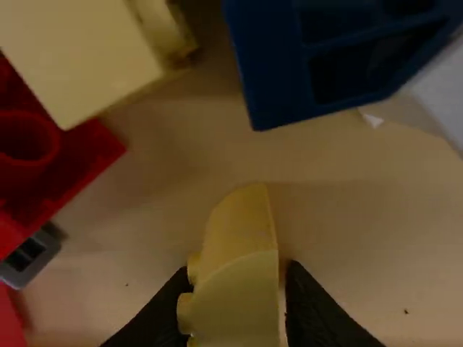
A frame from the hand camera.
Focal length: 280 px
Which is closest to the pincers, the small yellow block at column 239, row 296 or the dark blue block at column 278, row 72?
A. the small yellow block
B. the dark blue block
A.
